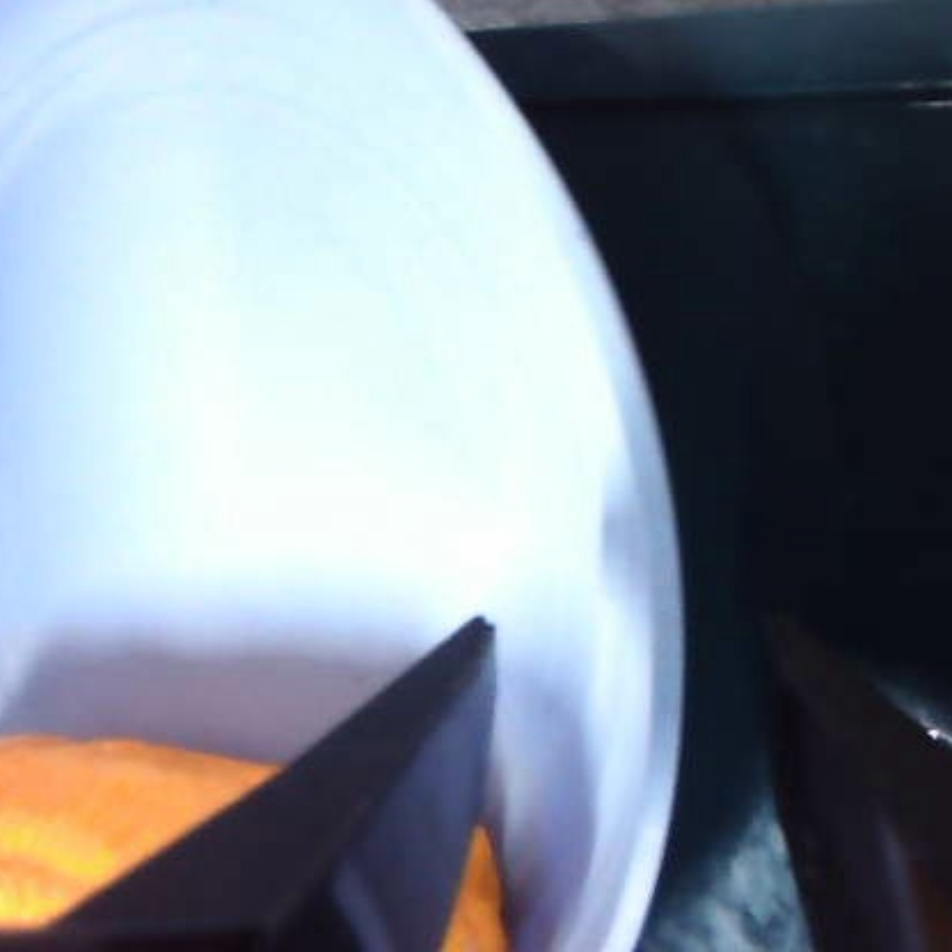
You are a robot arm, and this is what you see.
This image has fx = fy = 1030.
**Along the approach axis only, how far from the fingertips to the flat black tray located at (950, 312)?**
Roughly 0.4 inches.

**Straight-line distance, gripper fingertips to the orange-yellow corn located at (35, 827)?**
The gap is 3.7 inches.

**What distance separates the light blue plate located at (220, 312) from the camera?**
The depth is 6.8 inches.

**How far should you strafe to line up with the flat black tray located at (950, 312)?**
From here, 1.4 inches right.

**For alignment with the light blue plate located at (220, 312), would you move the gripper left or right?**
It's left for the light blue plate located at (220, 312).

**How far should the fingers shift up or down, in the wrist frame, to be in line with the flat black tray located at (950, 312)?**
Shift 1.5 inches up to line up.

